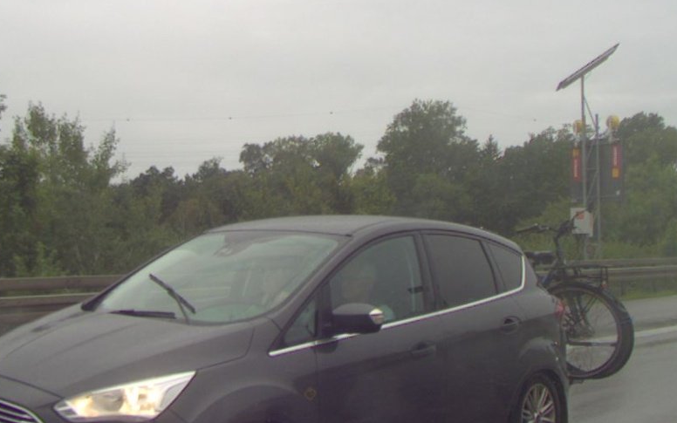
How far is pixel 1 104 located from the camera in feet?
63.5

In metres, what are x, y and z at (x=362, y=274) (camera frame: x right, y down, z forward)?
(0.11, 0.31, 4.58)

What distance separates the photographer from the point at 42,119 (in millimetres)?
25008

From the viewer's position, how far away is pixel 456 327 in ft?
16.4

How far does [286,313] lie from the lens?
432 cm

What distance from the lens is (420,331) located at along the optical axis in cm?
489

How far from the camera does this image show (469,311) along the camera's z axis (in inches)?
204

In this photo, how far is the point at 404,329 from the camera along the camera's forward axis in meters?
4.74

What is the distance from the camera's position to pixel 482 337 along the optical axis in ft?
17.6

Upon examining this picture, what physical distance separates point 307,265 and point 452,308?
3.68 ft

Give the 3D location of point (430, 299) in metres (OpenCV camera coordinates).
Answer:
(0.54, 0.51, 5.43)

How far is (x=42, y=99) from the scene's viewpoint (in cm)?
2505

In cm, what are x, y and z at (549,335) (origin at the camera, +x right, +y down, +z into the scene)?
(131, 77, 590)
